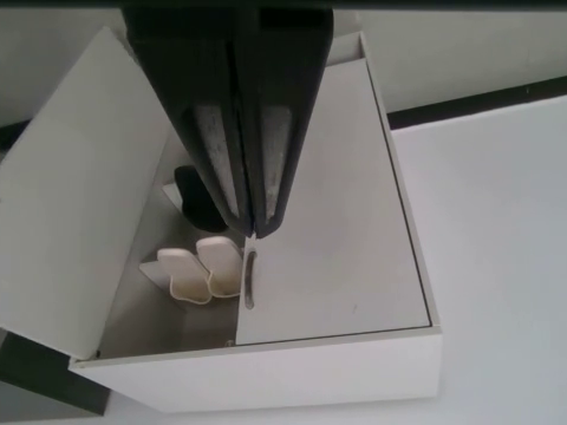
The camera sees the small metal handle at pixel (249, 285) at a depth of 52 cm.
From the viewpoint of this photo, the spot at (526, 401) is 58 cm away.
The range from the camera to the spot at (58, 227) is 59 cm.
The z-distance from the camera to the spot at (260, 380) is 54 cm.
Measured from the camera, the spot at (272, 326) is 48 cm away.
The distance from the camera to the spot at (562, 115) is 90 cm.
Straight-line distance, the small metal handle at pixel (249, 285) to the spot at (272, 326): 7 cm.
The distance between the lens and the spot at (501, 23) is 89 cm.
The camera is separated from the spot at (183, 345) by 81 cm.
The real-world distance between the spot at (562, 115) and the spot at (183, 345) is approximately 102 cm.
